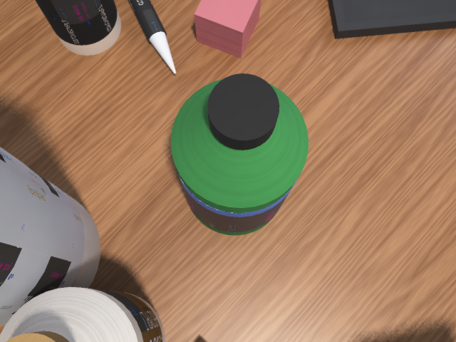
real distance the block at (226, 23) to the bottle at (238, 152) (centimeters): 15.0
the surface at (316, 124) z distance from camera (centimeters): 35.3
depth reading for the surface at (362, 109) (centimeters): 35.7
